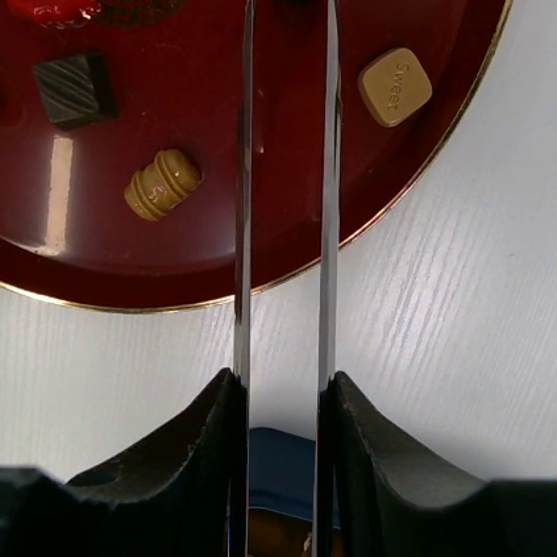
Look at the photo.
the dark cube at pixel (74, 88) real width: 0.027 metres
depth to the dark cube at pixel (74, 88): 0.202 metres
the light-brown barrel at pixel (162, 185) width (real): 0.020 metres
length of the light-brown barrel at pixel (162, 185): 0.033 metres
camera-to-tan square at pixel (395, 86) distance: 0.206 metres
